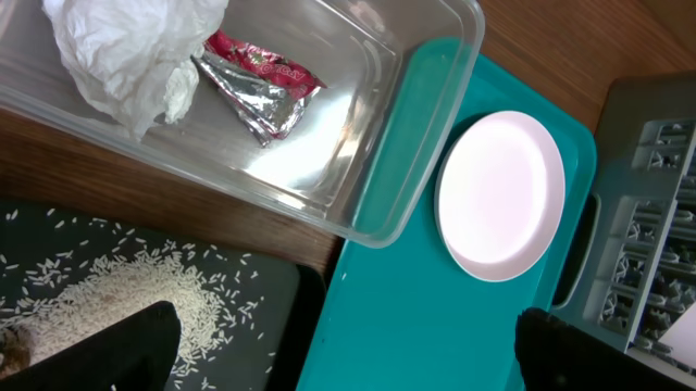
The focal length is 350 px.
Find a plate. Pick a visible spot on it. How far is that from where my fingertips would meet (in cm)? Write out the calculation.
Where the fingertips would meet: at (345, 321), depth: about 9.5 cm
Plate: at (501, 180), depth: about 39.9 cm
Ahead = object depth - fingertip depth = 39.9 - 9.5 = 30.4 cm
Right of the fingertips: about 17.4 cm
Down from the fingertips: about -5.2 cm
Total distance = sqrt(ahead^2 + right^2 + down^2) = sqrt(30.4^2 + 17.4^2 + (-5.2)^2) = 35.4 cm
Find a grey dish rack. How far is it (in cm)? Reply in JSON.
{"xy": [629, 291], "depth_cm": 38.6}
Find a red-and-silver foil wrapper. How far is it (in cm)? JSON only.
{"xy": [269, 110], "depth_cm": 27.2}
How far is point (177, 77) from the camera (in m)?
0.228
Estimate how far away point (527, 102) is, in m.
0.402
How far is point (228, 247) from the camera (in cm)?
29.5
